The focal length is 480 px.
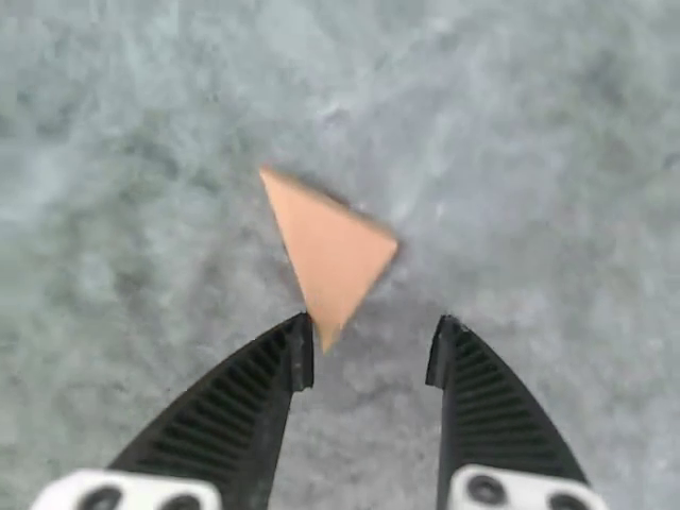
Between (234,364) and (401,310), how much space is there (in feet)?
0.160

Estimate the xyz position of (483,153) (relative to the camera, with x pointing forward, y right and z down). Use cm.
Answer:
(11.7, 3.3, -2.5)

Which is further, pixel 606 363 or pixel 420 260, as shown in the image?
pixel 606 363

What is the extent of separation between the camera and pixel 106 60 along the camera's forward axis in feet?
0.326

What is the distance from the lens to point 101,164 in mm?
107

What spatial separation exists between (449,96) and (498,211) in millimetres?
33

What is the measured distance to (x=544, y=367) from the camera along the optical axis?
147 millimetres

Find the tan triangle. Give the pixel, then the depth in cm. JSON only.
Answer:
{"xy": [330, 249], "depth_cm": 11.6}

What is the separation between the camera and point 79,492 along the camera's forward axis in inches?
2.75

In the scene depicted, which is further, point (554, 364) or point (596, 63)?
point (554, 364)

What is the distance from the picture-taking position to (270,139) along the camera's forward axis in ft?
0.360

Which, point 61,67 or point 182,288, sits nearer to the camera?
point 61,67

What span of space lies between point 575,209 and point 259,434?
0.096 m

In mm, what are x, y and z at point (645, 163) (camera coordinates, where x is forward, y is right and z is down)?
(124, 76, -24)

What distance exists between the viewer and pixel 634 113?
0.387 ft

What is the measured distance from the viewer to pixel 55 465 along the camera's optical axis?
0.140 m

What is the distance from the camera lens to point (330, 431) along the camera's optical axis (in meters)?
0.147
